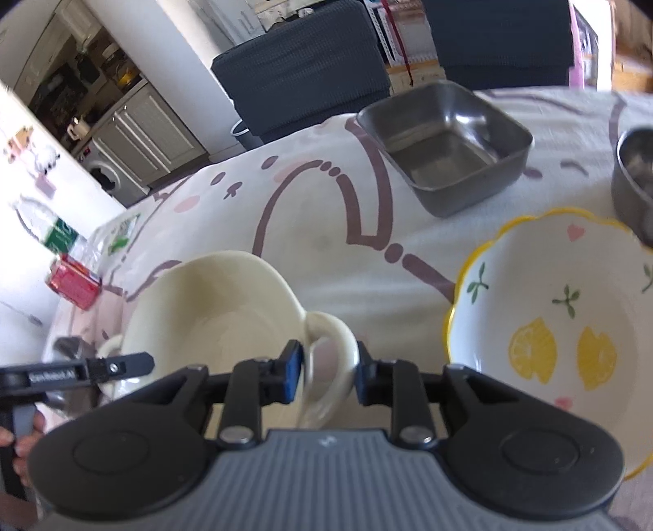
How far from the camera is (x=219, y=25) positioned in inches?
58.74

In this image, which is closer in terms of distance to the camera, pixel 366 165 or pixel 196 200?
pixel 366 165

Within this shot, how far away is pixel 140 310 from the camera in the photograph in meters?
0.196

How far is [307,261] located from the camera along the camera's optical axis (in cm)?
24.3

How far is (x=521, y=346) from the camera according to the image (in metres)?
0.142

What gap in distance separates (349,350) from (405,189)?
16.9 cm

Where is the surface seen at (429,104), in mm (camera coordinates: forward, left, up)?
(247, -99, 166)

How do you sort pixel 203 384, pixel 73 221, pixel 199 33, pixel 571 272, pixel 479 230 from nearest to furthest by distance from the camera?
1. pixel 203 384
2. pixel 571 272
3. pixel 479 230
4. pixel 73 221
5. pixel 199 33

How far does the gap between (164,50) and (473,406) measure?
86.33 inches

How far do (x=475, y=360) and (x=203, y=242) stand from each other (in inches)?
11.41

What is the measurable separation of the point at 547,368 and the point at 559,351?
13mm

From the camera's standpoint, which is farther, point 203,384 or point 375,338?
point 375,338

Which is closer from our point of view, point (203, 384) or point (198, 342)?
point (203, 384)

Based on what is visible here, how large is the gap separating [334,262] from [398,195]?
0.256ft

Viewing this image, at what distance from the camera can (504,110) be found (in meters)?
0.244

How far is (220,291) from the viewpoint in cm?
19.8

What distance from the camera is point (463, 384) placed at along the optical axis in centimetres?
7.4

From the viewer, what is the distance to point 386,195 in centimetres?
24.6

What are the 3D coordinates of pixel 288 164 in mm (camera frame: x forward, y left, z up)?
(326, 43, 127)

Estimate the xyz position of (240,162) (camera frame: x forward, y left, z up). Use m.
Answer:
(0.383, 0.118, 0.156)

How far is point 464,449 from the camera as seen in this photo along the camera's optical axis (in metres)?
0.049

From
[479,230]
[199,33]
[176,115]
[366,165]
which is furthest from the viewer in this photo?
[176,115]

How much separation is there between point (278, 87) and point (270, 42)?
0.406ft
